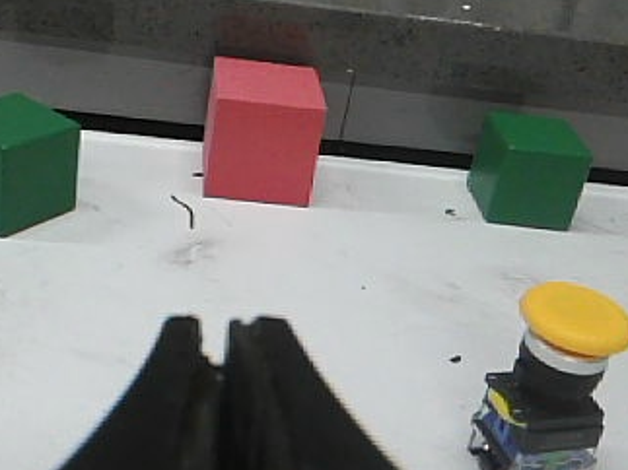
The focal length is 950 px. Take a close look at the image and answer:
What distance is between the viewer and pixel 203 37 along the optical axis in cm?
54.7

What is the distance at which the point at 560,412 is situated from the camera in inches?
13.81

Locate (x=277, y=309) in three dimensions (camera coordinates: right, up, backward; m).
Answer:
(-0.017, -0.034, -0.442)

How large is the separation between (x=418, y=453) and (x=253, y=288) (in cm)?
11.7

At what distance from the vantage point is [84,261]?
447 millimetres

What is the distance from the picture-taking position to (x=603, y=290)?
51.2cm

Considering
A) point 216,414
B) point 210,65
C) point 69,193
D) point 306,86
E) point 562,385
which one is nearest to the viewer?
point 216,414

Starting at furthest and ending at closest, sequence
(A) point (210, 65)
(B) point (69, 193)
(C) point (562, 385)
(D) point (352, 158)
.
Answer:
1. (D) point (352, 158)
2. (A) point (210, 65)
3. (B) point (69, 193)
4. (C) point (562, 385)

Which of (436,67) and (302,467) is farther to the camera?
(436,67)

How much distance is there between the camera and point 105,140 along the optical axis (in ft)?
1.828

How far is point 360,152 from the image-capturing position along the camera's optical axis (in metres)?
0.602

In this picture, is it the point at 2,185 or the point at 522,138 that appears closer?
the point at 2,185

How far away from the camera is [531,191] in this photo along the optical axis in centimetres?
54.4

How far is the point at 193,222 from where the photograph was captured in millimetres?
496

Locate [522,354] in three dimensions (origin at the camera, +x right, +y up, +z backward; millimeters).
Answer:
(74, -43, -355)

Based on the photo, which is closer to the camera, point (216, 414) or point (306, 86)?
point (216, 414)

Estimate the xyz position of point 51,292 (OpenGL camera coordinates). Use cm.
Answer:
(-11.7, -2.6, -42.2)

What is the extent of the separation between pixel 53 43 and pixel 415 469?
32.4 cm

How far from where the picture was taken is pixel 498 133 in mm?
547

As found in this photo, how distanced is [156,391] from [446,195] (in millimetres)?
482

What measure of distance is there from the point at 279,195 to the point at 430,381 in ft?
0.497

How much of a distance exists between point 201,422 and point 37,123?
383mm

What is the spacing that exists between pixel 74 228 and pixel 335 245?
0.134 m
